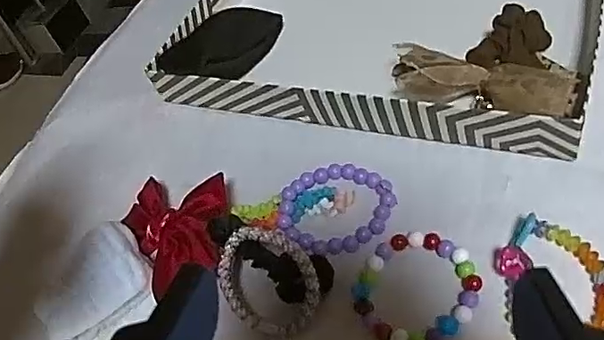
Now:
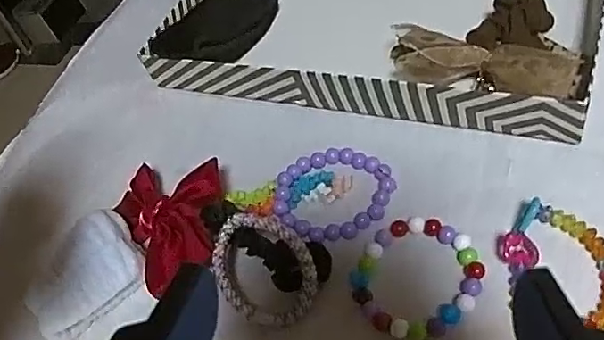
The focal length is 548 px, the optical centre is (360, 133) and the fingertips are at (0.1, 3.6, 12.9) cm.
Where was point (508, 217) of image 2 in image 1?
[505, 231]
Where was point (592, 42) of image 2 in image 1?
[588, 61]
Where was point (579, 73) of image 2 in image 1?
[575, 92]
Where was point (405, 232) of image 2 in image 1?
[405, 246]
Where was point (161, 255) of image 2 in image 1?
[167, 267]
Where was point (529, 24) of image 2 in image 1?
[527, 43]
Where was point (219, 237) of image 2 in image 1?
[225, 250]
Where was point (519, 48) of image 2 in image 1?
[517, 67]
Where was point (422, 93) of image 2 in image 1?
[422, 111]
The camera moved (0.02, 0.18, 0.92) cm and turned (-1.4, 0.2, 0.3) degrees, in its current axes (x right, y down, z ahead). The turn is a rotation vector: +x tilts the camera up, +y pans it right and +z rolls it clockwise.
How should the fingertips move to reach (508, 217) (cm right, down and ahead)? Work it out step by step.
In image 1: (505, 231)
Lens distortion: small
Corrected for the turn = (505, 231) rotated by (1.4, -0.2, -0.3) degrees = (503, 216)
Parallax in x = 503 - 508 = -5 px, too small to triangulate
Depth by eye: about 28.5 cm
Right of the camera: about 8.0 cm
Down from the camera: about 4.5 cm
From the fingertips = (right, down, depth) - fingertips = (8.0, 4.5, 28.5) - (0.1, 3.6, 12.9) = (7.9, 0.9, 15.6) cm
Between the fingers? no
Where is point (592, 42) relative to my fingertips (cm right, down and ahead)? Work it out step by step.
In image 1: (588, 61)
Lens distortion: too large to triangulate
Depth by eye: about 32.2 cm
Right of the camera: about 14.7 cm
Down from the camera: about -5.8 cm
From the fingertips = (right, down, depth) - fingertips = (14.7, -5.8, 32.2) - (0.1, 3.6, 12.9) = (14.6, -9.4, 19.3) cm
Between the fingers? no
